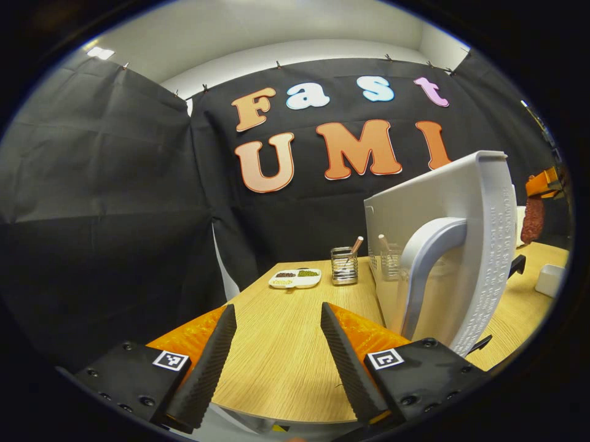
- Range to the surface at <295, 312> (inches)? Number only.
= 15.5
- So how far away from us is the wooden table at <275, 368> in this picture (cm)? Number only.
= 20.3
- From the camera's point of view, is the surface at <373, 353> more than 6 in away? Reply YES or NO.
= NO.
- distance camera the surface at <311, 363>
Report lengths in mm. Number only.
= 212
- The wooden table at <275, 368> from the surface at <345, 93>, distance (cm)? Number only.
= 123.3
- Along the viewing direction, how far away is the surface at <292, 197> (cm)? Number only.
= 93.5
